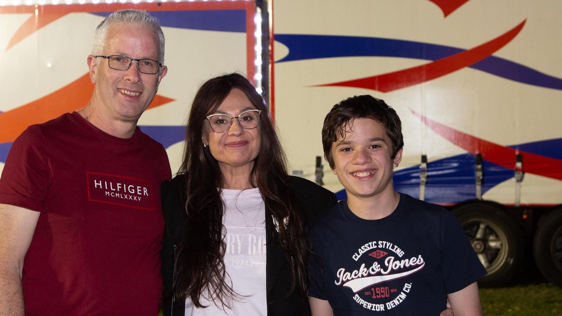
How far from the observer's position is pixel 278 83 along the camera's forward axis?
18.1 feet

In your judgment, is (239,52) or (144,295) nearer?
(144,295)

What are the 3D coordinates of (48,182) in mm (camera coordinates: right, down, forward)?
(-947, 99, 2008)

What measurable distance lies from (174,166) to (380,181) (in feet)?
12.7

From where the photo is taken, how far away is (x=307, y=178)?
5.52m

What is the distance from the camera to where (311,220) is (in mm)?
2338

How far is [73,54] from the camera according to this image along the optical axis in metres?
5.62

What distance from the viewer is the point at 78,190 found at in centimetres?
207

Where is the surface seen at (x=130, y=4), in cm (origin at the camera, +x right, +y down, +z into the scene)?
(-172, -176, 566)

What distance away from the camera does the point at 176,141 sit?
5.64 metres

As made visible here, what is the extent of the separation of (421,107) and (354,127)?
11.7 ft

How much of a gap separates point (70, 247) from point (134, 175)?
424 millimetres

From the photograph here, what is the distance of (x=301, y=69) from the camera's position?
5.49 m

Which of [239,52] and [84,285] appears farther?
[239,52]

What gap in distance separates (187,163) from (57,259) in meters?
0.82

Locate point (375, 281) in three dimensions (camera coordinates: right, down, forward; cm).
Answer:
(39, 51, 204)

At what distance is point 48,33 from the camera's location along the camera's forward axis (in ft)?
18.4

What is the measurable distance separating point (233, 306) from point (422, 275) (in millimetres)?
811

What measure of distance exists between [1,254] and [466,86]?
490 cm

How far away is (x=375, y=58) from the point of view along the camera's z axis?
5516mm

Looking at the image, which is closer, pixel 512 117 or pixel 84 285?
pixel 84 285
